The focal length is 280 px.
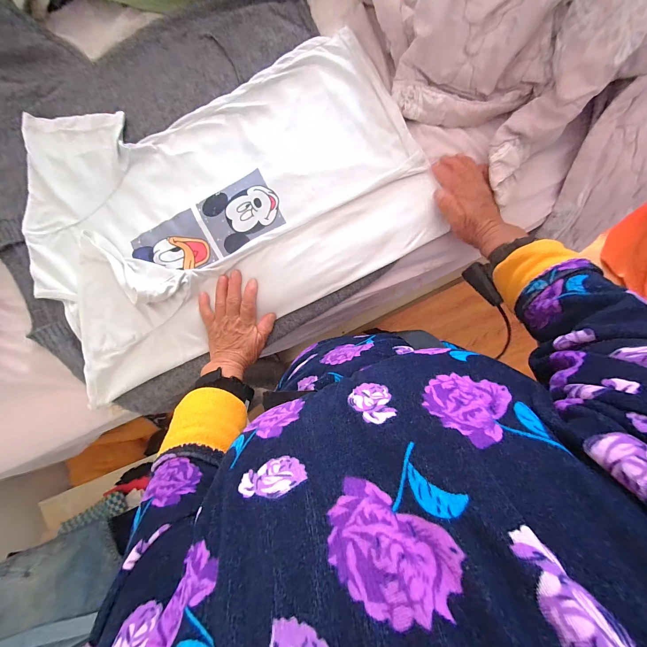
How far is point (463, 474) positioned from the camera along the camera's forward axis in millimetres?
141

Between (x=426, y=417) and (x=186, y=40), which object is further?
(x=186, y=40)

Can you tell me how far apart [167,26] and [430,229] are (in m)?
0.522

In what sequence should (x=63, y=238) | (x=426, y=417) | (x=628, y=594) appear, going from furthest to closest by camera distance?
(x=63, y=238)
(x=426, y=417)
(x=628, y=594)

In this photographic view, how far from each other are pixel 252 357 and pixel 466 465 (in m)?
0.351

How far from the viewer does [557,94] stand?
1.183 ft

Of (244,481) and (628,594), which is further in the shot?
(244,481)

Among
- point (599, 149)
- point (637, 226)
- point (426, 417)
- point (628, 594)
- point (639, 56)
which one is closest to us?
point (628, 594)

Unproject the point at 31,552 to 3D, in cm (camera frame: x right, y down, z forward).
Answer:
(-57.6, 45.1, 56.0)

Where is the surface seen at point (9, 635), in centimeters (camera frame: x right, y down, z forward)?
(-56.6, 56.2, 51.1)

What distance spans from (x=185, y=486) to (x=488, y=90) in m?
0.623

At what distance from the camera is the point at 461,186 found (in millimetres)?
411

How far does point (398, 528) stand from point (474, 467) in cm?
4.9

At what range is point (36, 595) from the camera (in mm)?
533

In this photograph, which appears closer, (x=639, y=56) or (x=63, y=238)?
(x=639, y=56)

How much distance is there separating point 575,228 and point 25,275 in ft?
3.065

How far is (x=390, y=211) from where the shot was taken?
438mm

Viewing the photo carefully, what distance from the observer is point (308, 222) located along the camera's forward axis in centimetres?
44.0

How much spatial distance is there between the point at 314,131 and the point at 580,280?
15.89 inches

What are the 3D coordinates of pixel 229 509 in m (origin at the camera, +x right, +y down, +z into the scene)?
(-0.060, 0.120, 0.182)

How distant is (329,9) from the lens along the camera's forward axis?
18.42 inches

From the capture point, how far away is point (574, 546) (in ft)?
0.372

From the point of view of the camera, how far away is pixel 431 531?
127 mm
